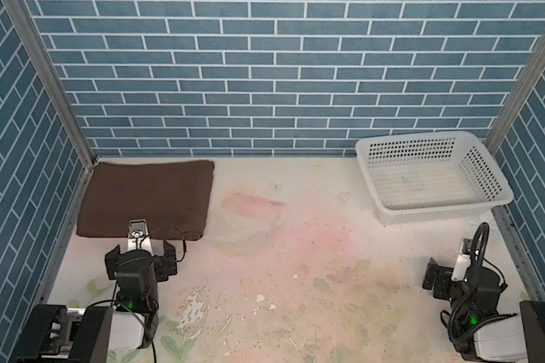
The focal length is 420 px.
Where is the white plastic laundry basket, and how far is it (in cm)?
(409, 177), 118.8 cm
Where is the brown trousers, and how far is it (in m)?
(174, 199), 1.119 m
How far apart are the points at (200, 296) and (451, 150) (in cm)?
80.3
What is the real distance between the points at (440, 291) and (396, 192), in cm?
34.6
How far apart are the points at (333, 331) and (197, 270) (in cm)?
35.0
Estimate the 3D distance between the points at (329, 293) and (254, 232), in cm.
24.6
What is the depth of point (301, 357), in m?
0.866
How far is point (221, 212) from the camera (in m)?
1.111
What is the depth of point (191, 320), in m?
0.918
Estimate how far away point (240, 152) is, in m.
1.266
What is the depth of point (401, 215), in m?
1.017
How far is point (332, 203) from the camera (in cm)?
114.4
